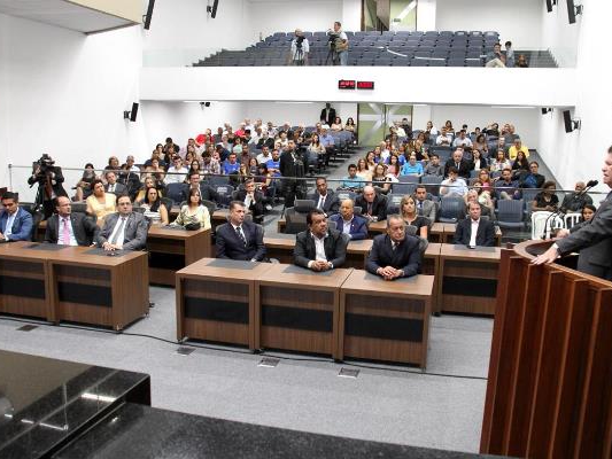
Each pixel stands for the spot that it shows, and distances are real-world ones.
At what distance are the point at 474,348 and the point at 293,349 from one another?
1630mm

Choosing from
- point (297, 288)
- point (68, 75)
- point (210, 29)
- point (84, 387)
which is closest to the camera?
point (84, 387)

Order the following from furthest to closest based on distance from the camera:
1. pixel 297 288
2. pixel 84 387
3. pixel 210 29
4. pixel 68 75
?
pixel 210 29 > pixel 68 75 > pixel 297 288 > pixel 84 387

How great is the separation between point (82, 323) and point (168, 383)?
1.73 m

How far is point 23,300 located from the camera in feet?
19.7

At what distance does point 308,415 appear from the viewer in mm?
4125

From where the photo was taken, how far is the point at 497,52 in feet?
45.6

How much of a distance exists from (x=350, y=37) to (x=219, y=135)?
192 inches

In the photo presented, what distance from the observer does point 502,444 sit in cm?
271

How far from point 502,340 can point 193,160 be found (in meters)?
10.4

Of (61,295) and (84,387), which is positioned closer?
(84,387)

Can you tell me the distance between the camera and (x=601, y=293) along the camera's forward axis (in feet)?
7.01

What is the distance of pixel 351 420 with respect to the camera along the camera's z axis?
4.06 meters

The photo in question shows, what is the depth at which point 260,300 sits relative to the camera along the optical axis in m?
5.20

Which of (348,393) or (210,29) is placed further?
(210,29)

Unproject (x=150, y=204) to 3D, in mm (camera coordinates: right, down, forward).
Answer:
(-2086, -333, 8241)

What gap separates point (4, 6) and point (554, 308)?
11.0 meters

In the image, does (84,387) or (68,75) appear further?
(68,75)

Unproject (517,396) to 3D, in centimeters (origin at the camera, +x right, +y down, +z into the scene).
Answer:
(89, 70, 256)

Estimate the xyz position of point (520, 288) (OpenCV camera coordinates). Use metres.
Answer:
(0.91, 0.25, 2.58)

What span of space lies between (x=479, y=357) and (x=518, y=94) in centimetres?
947

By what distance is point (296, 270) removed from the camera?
5431 millimetres

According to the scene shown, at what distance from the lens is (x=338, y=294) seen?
4.94 meters
